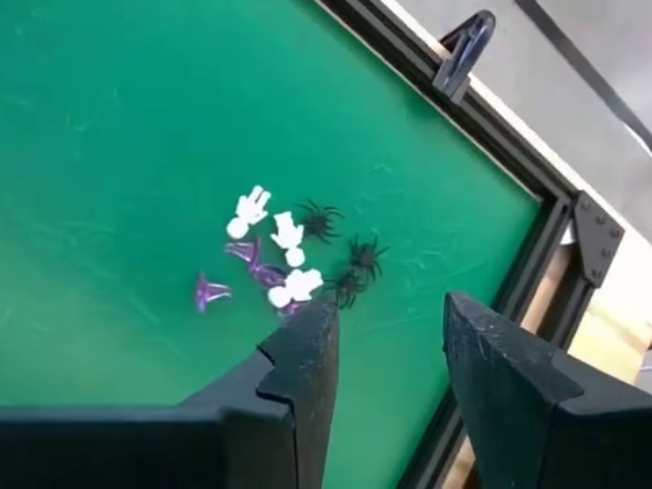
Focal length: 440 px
Does the extended centerline of the gripper come within 5 cm of the clamp? Yes or no?
No
gripper pushed 10 cm where it points... still short of the clamp? Yes or no?
Yes
